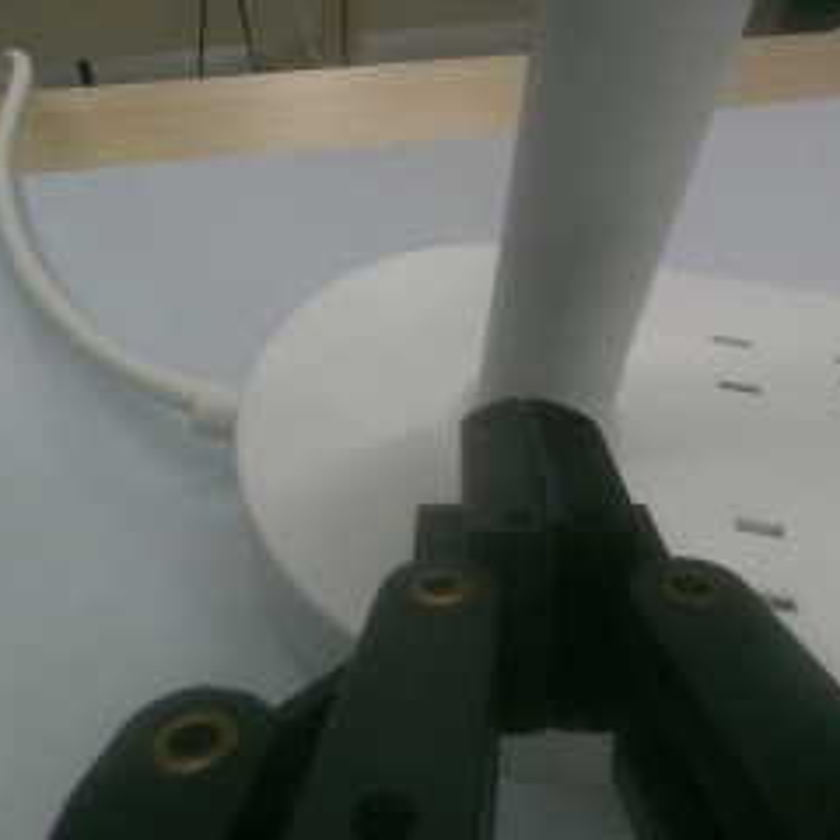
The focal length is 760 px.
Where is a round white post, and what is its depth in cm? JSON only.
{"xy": [631, 57], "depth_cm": 7.8}
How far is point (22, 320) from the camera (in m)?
0.179
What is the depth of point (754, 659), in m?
0.062
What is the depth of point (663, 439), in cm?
13.0
